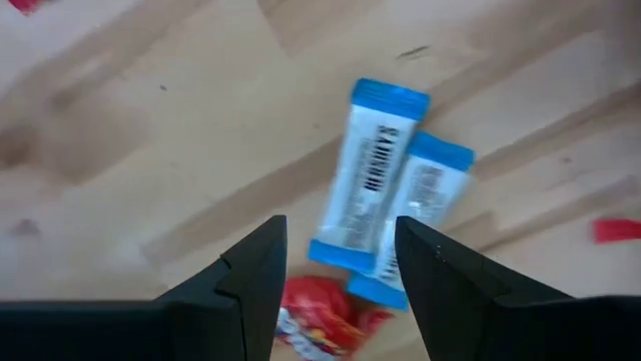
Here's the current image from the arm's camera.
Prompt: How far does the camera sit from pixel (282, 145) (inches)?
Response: Around 6.5 inches.

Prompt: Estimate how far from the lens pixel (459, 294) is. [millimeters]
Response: Estimated at 68 millimeters.

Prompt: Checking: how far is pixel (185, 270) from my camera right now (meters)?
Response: I'd estimate 0.191 meters.

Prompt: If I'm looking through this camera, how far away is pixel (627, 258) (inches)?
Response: That's 6.6 inches.

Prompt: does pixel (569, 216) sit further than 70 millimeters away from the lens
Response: Yes

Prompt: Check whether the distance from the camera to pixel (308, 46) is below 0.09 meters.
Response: No

